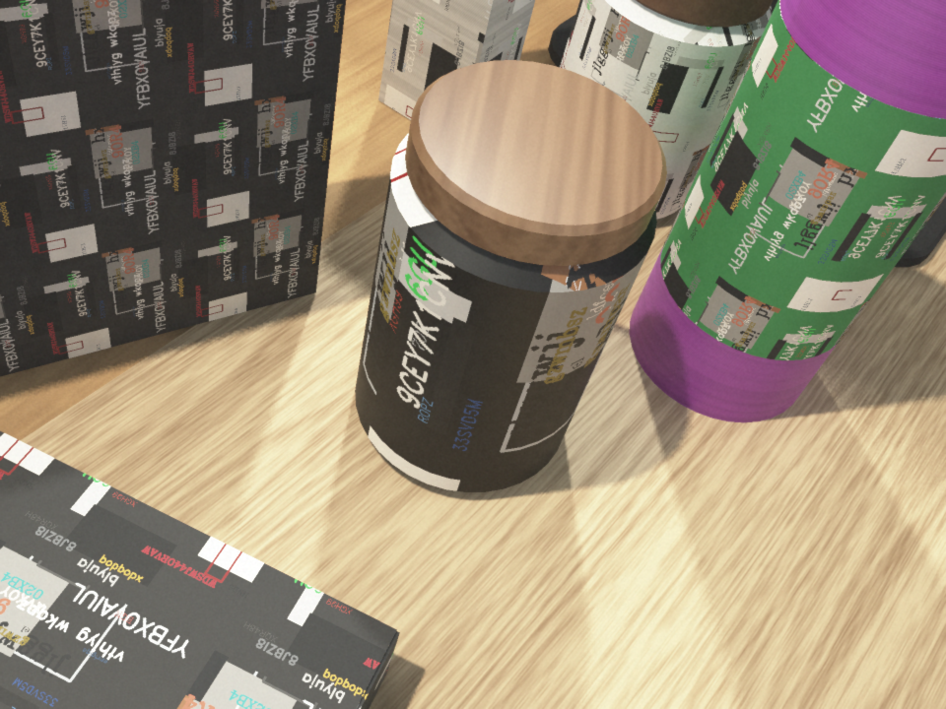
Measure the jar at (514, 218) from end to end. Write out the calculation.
Actual span: about 14.2 cm
Endpoints: (410, 474), (575, 72)
Span in the image = sqrt((575 - 410)^2 + (474 - 72)^2) = 435 px
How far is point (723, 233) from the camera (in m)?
0.345
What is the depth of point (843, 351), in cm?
43.6
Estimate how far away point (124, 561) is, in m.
0.284
